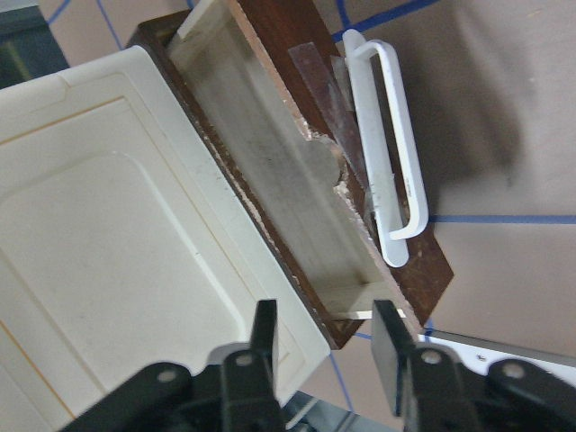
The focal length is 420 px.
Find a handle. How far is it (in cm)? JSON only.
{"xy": [361, 49], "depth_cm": 34.0}
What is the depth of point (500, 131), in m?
0.406
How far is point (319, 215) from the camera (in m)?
0.395
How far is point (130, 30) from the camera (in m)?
0.708
